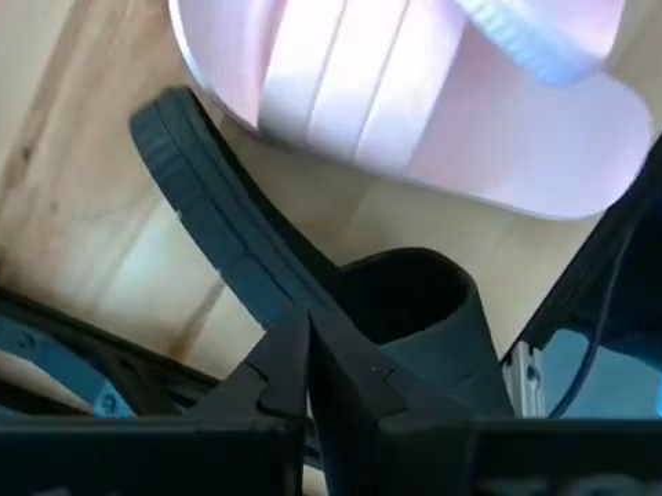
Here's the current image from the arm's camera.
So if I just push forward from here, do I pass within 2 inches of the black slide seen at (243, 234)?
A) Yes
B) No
A
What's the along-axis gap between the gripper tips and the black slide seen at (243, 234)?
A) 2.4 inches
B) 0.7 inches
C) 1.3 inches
A
